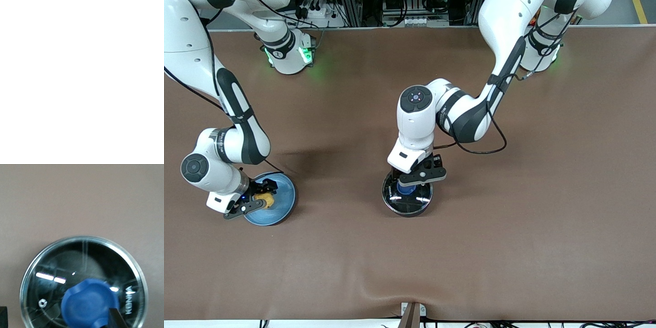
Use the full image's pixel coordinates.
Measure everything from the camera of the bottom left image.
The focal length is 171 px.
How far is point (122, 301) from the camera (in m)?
0.244
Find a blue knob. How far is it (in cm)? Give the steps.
Location: (87, 306)
Opposite edges: (67, 324), (109, 287)
Apparent size = √((109 - 67)² + (324 - 287)²) = 56 px
Actual size ≈ 5.9 cm
Distance = focal length · actual size / apparent size = 171 · 5.9 / 56 = 18.0 cm
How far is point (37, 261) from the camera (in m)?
0.229
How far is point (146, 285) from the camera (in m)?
0.226
